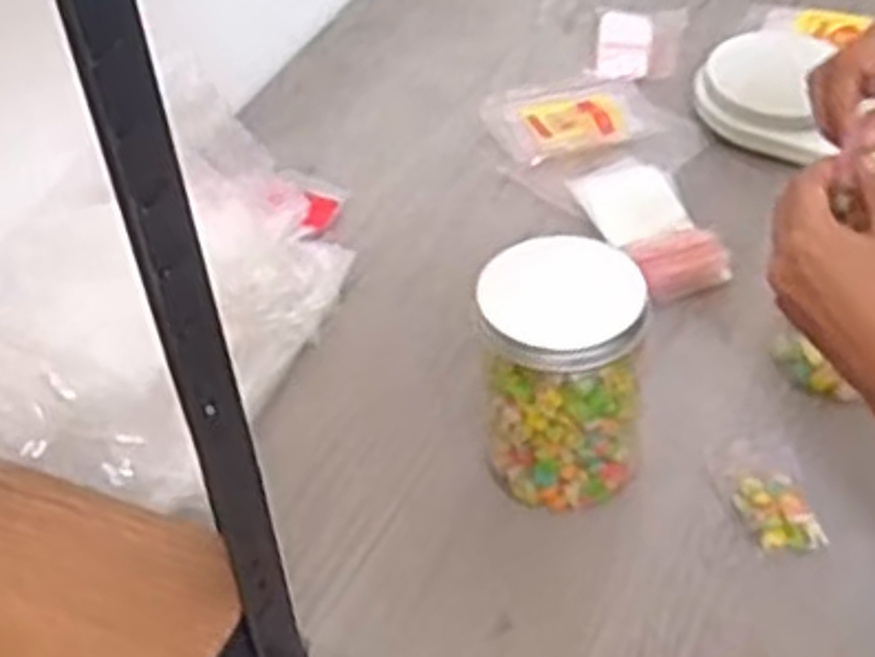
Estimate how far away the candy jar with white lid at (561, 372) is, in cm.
69.3
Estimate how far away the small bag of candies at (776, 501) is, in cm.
70.1
